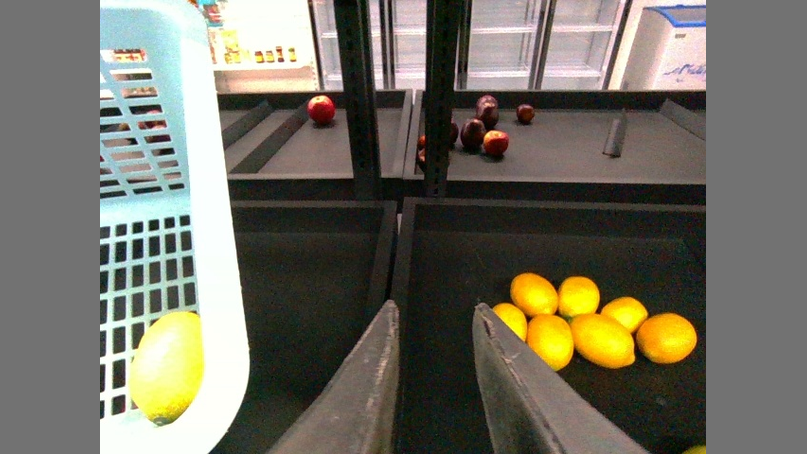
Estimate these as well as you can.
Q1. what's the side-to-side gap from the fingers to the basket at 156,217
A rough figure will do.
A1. left by 0.25 m

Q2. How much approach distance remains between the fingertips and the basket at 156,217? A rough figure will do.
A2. about 0.24 m

